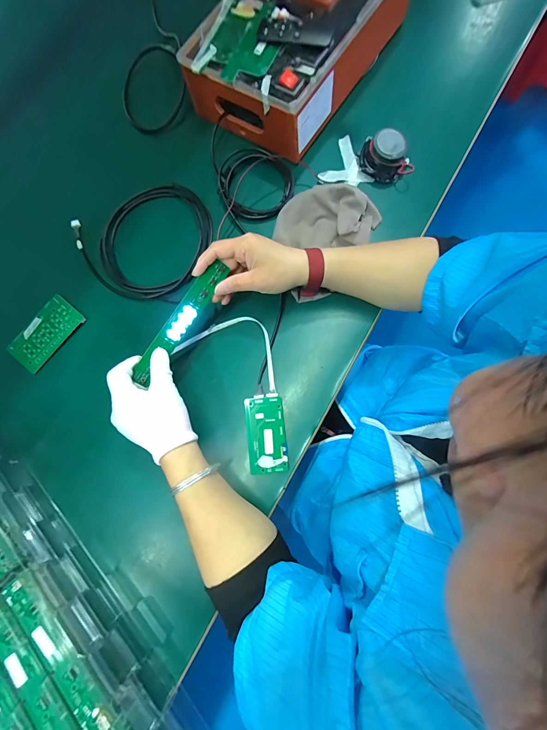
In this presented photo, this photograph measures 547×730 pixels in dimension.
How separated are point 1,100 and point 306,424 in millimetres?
787

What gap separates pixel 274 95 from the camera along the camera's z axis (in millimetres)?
423

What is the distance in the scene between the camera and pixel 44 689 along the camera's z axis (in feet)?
1.092

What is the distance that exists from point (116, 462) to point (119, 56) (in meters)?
0.672

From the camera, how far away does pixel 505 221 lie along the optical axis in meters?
1.470

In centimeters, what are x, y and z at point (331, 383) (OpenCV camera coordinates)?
(7.8, 2.4, 43.5)

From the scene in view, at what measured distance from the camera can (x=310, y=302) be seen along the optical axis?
0.458m

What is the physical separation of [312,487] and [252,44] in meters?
0.630

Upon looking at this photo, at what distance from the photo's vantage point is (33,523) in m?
0.393

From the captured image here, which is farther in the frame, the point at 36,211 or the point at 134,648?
the point at 36,211

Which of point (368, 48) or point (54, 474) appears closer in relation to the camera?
point (54, 474)

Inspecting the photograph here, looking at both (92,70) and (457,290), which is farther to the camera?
(92,70)

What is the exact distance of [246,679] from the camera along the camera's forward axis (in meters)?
0.282

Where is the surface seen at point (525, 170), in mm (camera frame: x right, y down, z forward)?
(1047, -809, 1357)

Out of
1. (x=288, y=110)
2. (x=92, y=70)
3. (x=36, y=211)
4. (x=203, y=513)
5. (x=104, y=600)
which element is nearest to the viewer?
(x=203, y=513)

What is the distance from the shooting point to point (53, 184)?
2.031ft

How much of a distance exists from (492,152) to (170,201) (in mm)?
1415

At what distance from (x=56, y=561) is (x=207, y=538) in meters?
0.196

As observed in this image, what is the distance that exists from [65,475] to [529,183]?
1.900 metres

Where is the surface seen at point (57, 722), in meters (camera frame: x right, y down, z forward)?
(-0.215, 0.357, 0.326)

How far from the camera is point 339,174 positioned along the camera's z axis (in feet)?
1.614

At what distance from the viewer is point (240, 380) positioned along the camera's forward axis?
1.465ft

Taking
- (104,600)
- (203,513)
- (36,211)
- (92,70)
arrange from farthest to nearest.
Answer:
1. (36,211)
2. (92,70)
3. (104,600)
4. (203,513)
